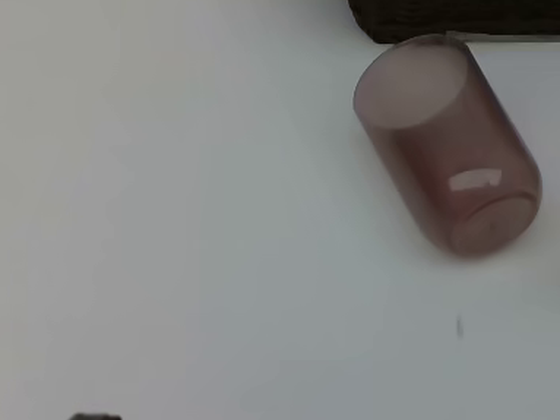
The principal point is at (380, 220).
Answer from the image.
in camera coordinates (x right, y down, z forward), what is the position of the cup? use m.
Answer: (0.032, -0.036, 0.409)
